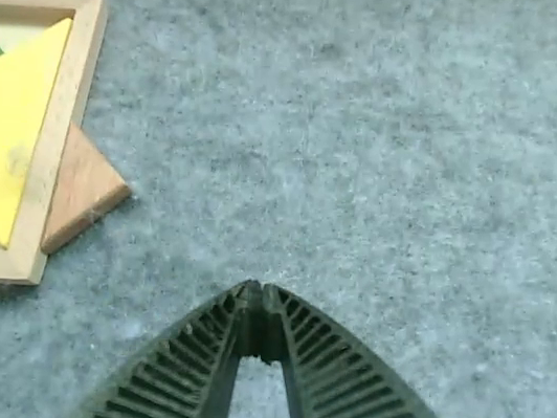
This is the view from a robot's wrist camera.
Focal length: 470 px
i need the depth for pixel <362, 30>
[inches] 8.0
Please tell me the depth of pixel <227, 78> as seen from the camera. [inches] 7.6
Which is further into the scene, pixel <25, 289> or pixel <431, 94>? pixel <431, 94>
